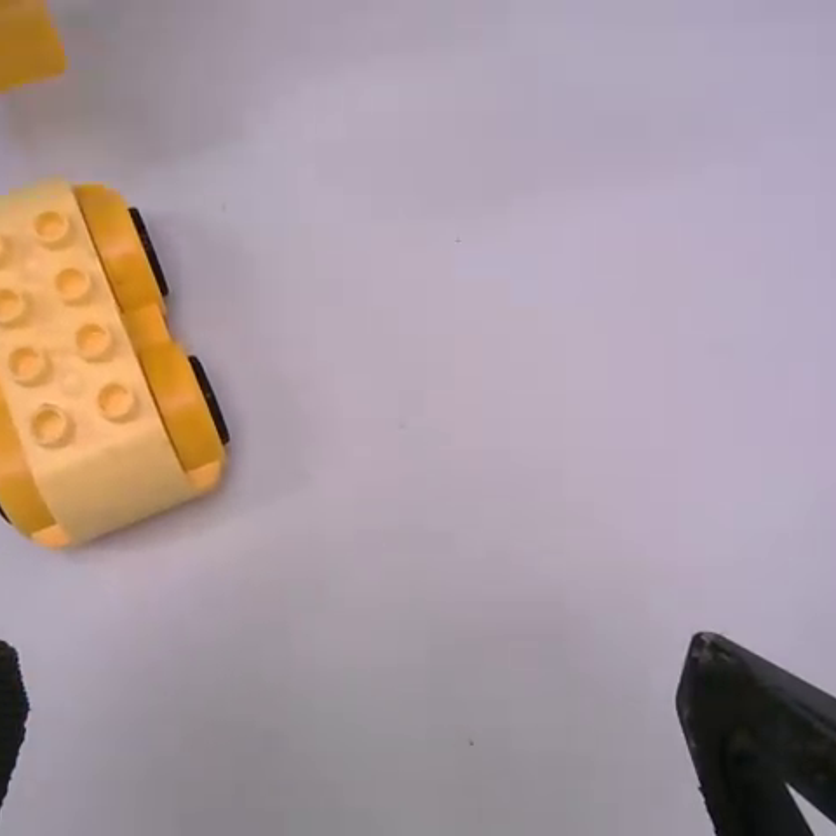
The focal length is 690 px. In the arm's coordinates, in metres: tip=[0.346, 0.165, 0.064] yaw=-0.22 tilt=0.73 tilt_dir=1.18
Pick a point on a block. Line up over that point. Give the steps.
Block: at (101, 431)
Going straight down, the gripper lands at: (298, 642)
Gap right in the image ≈ -0.049 m
Gap up in the image ≈ 0.051 m
Image right, in the arm's axes = (cos(yaw), sin(yaw)) = (cos(-0.22), sin(-0.22)) = (0.976, -0.218)
Image up, in the arm's axes = (-sin(yaw), cos(yaw)) = (0.218, 0.976)
Move = gap right × image right + gap up × image up = -0.049 × (0.976, -0.218) + 0.051 × (0.218, 0.976) = (-0.037, 0.060) m
Target = tip + move = (0.346, 0.165) + (-0.037, 0.060) = (0.309, 0.225) m
Distance to move = √((-0.037)² + 0.060²) = 0.070 m
Lined up to begin with (within 0.02 m)? 0.070 ≥ 0.02, so no
